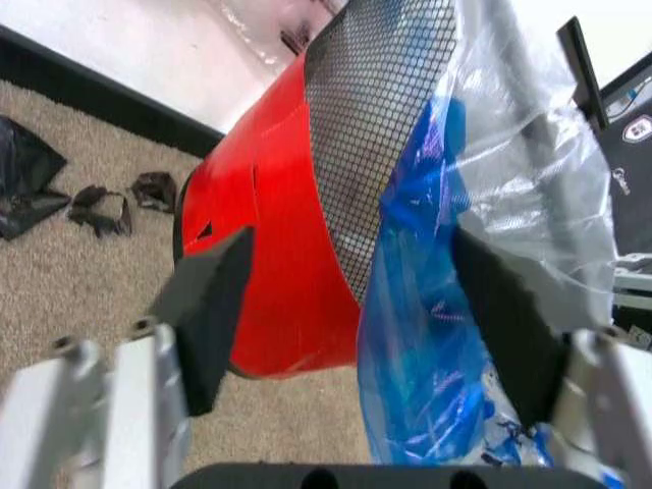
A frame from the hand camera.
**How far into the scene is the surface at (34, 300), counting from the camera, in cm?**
31.7

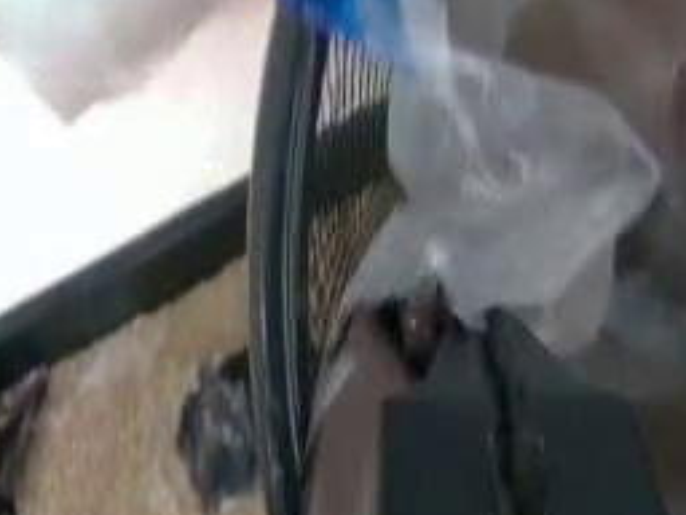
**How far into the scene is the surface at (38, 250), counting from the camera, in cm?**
45.7

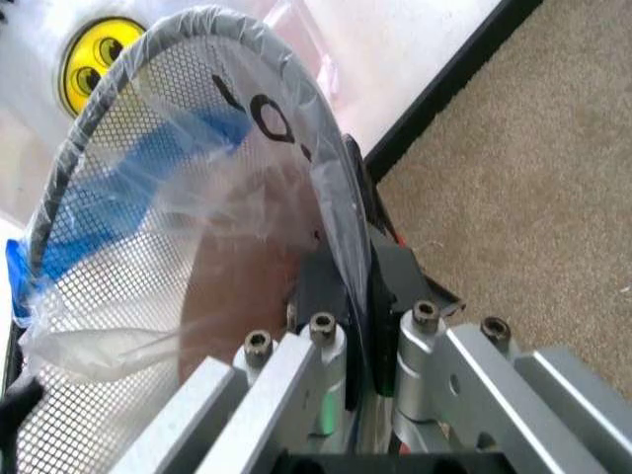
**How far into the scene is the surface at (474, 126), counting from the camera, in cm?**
47.2

